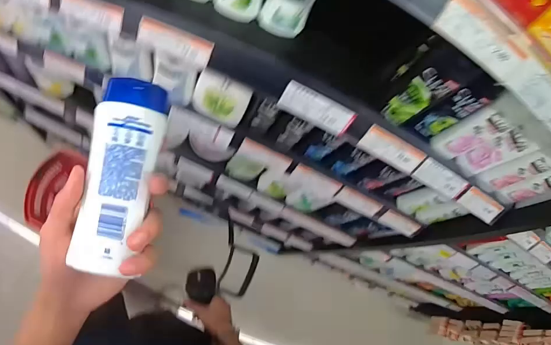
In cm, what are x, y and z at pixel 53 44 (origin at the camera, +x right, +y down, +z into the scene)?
(-38.6, -23.2, 52.1)

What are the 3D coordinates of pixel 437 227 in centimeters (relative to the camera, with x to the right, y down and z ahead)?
(37.9, 12.6, 75.3)

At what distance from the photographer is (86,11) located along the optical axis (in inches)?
15.02

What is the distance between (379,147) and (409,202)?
0.873 ft

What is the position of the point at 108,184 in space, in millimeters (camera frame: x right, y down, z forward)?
(-119, 9, 239)

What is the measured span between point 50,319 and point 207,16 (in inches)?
16.29

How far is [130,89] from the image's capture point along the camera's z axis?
25.9 centimetres

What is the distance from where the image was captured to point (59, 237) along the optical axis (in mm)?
235

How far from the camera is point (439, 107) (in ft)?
1.283

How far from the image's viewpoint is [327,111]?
1.467 feet

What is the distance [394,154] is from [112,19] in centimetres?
41.2

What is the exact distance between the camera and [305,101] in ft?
1.441

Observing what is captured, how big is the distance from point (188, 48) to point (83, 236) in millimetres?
269

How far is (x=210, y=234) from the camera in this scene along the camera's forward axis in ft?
4.840

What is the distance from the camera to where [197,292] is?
69.1 centimetres

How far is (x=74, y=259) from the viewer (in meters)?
0.230

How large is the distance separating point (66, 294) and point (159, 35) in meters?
0.314

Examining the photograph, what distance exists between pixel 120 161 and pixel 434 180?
0.433m
